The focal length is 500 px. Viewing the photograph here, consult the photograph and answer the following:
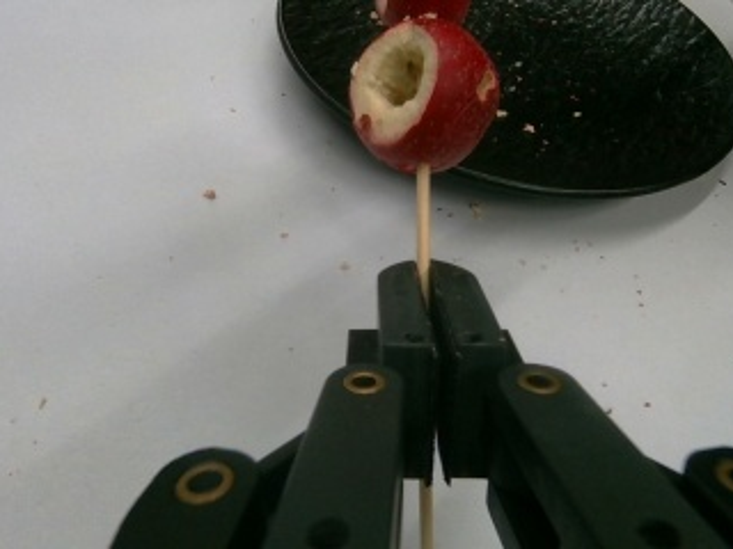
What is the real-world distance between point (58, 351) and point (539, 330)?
0.473 ft

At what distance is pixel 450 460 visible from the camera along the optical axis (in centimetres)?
7.9

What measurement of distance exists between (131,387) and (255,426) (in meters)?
0.036

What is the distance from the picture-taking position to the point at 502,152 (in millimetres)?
185

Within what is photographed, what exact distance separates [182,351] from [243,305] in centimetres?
2.2

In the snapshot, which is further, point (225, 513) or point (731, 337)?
point (731, 337)

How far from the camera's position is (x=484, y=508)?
127 millimetres

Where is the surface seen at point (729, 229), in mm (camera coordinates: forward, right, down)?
(195, 145, -18)

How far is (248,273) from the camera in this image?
0.529 feet

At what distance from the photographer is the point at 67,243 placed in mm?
161

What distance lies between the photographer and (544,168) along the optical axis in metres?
0.178

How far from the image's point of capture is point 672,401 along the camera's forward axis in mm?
150

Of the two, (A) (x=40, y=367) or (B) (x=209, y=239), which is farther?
(B) (x=209, y=239)

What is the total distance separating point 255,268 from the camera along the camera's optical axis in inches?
6.40

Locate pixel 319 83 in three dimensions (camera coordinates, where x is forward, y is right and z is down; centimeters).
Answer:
(18.5, -1.7, -7.1)

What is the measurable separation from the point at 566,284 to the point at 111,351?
14.7cm
